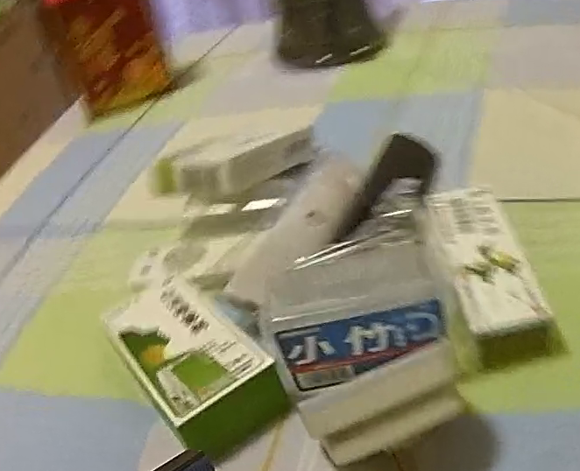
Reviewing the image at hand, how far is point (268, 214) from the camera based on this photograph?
0.43 metres

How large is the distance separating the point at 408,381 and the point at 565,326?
117 mm

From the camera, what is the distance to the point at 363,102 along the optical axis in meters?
0.57

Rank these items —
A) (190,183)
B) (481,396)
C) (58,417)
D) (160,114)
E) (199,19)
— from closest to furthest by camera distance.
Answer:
(481,396) < (58,417) < (190,183) < (160,114) < (199,19)

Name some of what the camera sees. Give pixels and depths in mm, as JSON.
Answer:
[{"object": "blue label", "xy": [363, 331], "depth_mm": 279}, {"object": "white plug adapter", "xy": [388, 424], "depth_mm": 231}, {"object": "white-green carton", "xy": [236, 160], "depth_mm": 423}, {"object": "green box", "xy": [196, 362], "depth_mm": 309}]

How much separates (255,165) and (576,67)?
313 mm

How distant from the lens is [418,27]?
70.4 centimetres

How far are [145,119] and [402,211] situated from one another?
43.0 centimetres

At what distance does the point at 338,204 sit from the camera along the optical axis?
40.9 cm

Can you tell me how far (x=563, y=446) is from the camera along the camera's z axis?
0.25m

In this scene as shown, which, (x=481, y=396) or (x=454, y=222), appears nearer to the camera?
(x=481, y=396)

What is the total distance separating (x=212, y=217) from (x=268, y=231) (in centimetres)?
6.1

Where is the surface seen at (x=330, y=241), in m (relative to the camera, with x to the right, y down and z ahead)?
(0.024, 0.003, 0.390)

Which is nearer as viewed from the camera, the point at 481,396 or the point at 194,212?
the point at 481,396

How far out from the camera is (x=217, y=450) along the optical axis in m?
0.29

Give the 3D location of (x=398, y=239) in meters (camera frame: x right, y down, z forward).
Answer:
(0.049, 0.002, 0.297)

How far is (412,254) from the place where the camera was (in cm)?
28.8

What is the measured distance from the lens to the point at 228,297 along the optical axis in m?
0.35
